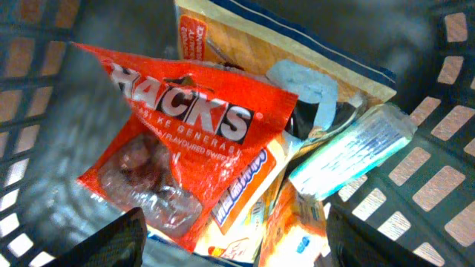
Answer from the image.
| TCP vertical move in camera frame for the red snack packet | up |
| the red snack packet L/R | left |
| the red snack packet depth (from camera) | 133 mm |
